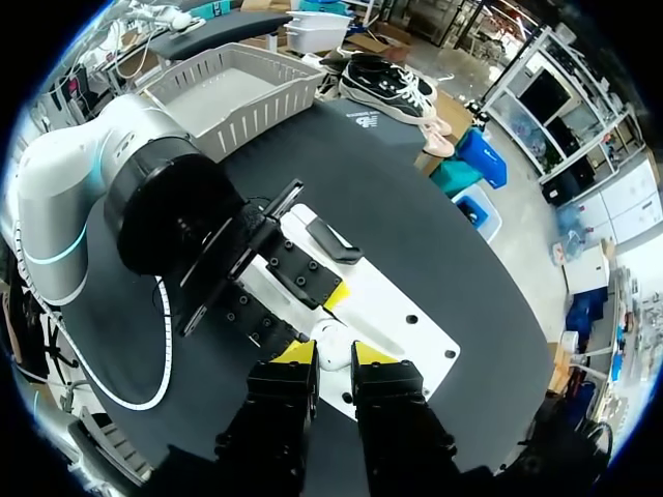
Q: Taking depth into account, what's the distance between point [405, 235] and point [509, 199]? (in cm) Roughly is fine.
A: I get 196 centimeters.
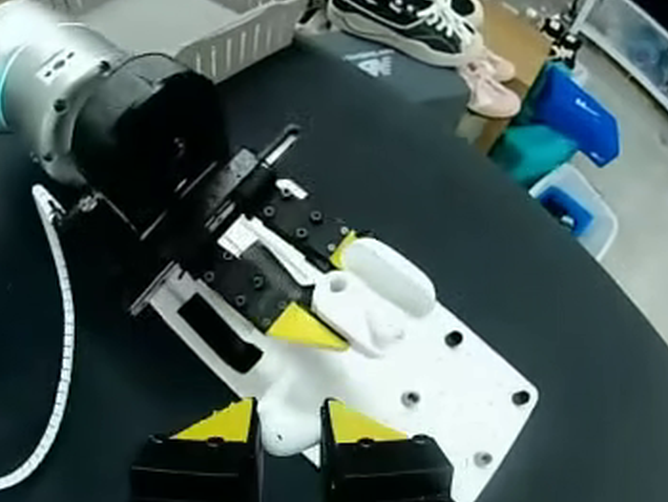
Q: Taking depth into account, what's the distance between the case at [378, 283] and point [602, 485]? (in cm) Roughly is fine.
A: I get 34 centimeters.
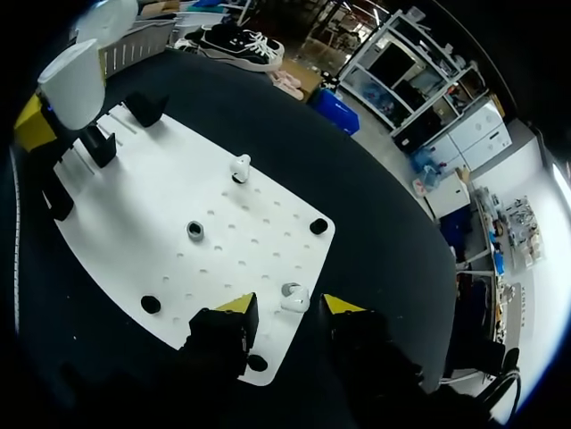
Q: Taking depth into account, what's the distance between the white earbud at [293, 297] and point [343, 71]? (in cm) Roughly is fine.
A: I get 315 centimeters.
